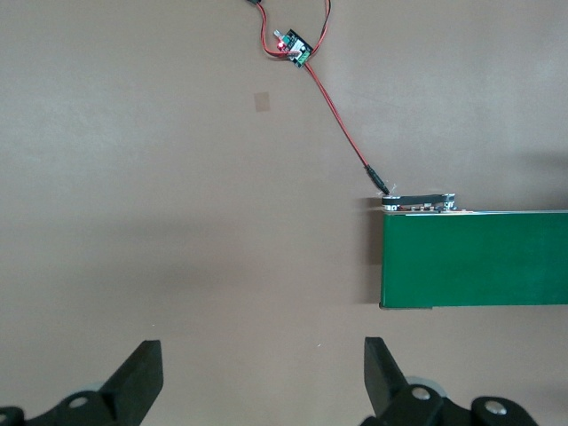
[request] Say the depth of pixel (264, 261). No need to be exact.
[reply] It's 0.60 m away.
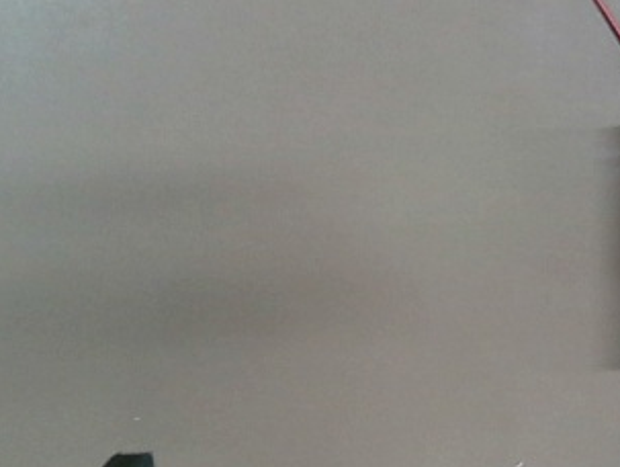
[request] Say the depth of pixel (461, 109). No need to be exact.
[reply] It's 0.56 m away.
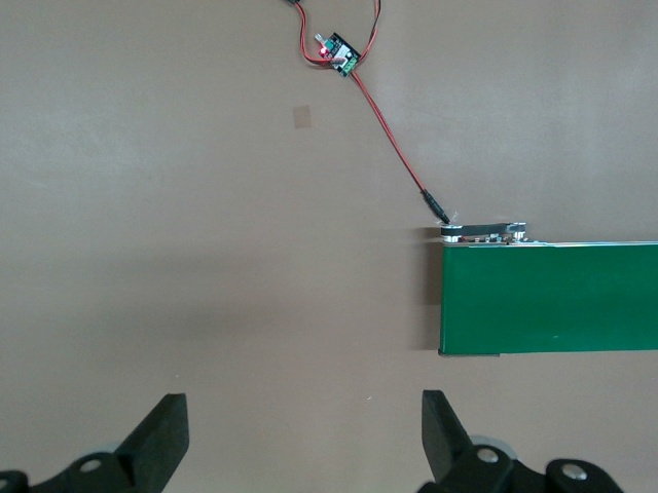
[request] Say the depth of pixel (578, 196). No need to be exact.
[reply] It's 0.57 m away.
